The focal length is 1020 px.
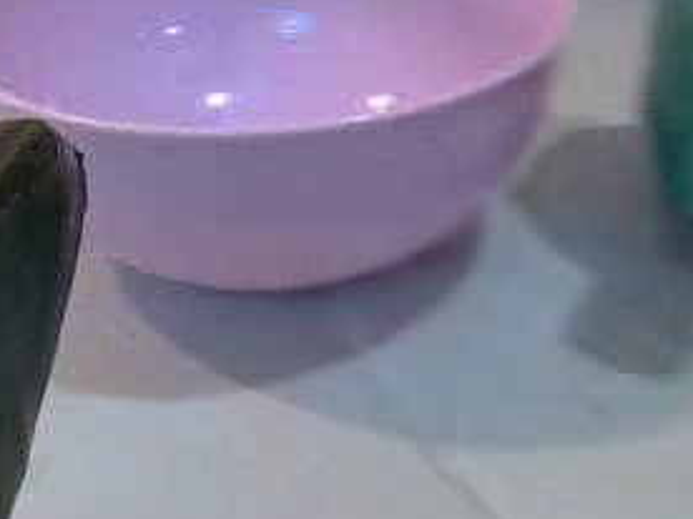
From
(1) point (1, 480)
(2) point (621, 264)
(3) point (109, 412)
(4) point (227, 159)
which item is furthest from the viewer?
(2) point (621, 264)

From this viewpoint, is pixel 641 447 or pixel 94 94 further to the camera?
pixel 94 94

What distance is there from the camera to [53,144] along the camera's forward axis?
90 mm

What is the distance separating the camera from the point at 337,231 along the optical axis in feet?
0.66

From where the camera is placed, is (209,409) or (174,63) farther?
(174,63)

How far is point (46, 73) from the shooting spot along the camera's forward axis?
0.814 feet

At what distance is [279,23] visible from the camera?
0.29 metres

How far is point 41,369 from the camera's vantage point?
90 mm

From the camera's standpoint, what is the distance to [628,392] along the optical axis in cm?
21.9

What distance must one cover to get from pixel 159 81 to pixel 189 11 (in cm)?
2.3

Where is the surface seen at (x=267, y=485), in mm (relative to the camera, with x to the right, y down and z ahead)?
(-15, 42, 200)

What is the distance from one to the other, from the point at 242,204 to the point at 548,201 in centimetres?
11.2

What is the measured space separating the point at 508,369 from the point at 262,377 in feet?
0.17

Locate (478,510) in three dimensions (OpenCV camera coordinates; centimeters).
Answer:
(2.4, 4.5, 19.6)

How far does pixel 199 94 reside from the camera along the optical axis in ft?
0.94

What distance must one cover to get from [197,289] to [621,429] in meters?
0.10

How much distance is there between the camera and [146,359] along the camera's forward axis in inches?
8.94

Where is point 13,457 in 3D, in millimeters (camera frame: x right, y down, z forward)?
(-27, 16, 84)

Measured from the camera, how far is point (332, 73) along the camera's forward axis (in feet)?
0.96

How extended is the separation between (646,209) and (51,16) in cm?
16.4

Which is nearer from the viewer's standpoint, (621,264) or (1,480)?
(1,480)

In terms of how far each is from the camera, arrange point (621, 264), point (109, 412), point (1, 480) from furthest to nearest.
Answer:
point (621, 264) → point (109, 412) → point (1, 480)

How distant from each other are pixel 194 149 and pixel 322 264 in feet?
0.15
